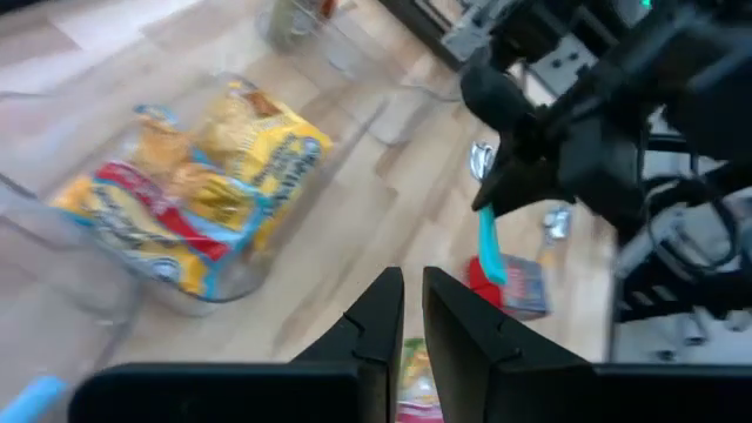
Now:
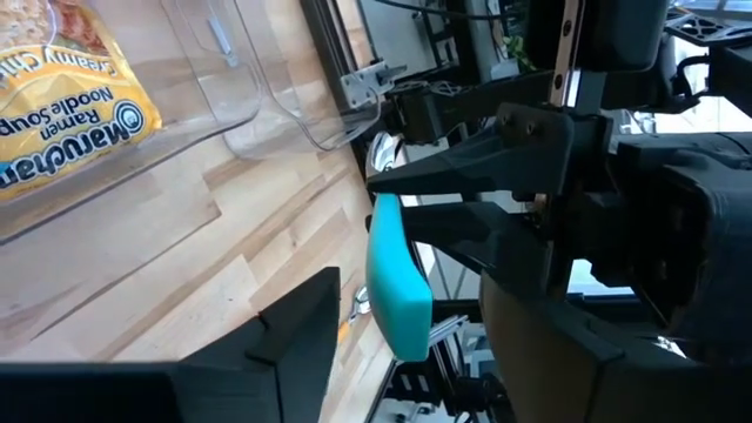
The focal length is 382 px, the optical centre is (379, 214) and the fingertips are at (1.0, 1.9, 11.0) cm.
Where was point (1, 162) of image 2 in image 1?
[265, 201]
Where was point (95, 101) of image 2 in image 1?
[289, 144]
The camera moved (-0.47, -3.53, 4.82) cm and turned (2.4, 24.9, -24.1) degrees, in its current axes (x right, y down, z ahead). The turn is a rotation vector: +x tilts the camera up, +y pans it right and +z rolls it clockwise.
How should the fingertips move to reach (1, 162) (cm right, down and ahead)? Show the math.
Match in image 1: (265, 201)
Lens distortion: small
Corrected for the turn = (265, 201) rotated by (-2.4, -24.9, 24.1) degrees = (66, 117)
Parallax in x = 66 − 1 = 65 px
Pixels from centre = 66 − 379 = -313 px
Depth = (focal length × move right − pixels from centre × move ahead) ÷ parallax = (382 × (-0.47) − (-313) × 4.82) ÷ 65 = (-179.54 − (-1508.66)) ÷ 65 = 1329.12 ÷ 65 = 20.4 cm
Right of the camera ≈ -20.4 cm
Down from the camera ≈ -2.8 cm
Offset = (right, down, depth) − fingertips = (-20.4, -2.8, 20.4) − (1.0, 1.9, 11.0) = (-21.4, -4.7, 9.4) cm
Between the fingers? no
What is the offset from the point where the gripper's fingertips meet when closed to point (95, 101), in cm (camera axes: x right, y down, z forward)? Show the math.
Match in image 1: (289, 144)
Lens distortion: small, but the point shifts too little to triangulate reliably
Depth ≈ 23.6 cm
Right of the camera ≈ -17.8 cm
Down from the camera ≈ -7.1 cm
Offset = (right, down, depth) − fingertips = (-17.8, -7.1, 23.6) − (1.0, 1.9, 11.0) = (-18.8, -9.0, 12.6) cm
Between the fingers? no
